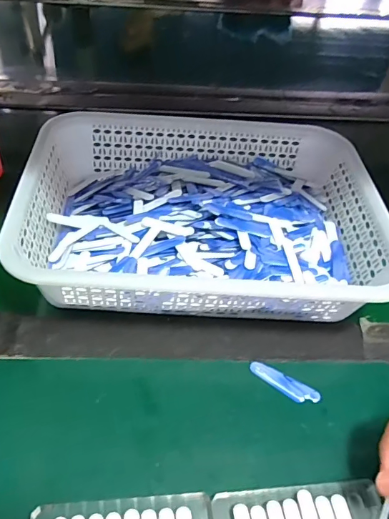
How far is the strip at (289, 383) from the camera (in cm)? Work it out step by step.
Edges: (249, 366), (318, 402)
Real size ≈ 6.8 cm
Size in the image = sqrt((318 - 249)^2 + (402 - 366)^2) = 78 px
Focal length ≈ 440 px
Depth = focal length * real size / size in the image = 440 * 6.8 / 78 = 38.4 cm
